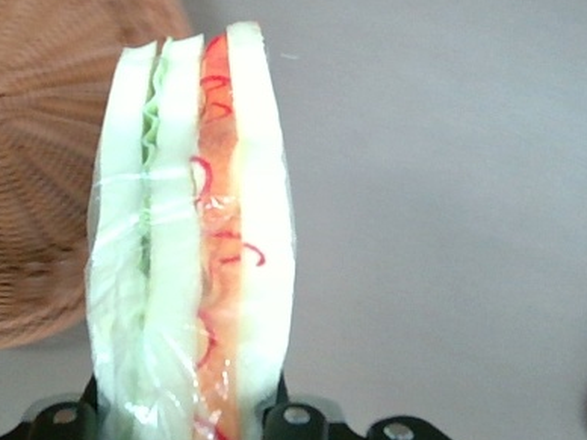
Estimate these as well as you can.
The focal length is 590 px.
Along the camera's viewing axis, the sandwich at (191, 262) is 5 inches out.
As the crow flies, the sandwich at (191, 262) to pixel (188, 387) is 1 inch.
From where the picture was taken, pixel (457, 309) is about 16 inches away.
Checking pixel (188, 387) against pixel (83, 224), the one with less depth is pixel (188, 387).
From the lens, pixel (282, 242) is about 5 inches away.
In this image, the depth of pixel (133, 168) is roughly 6 inches.
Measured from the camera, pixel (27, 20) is 13 inches away.
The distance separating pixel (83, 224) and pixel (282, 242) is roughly 11 inches.
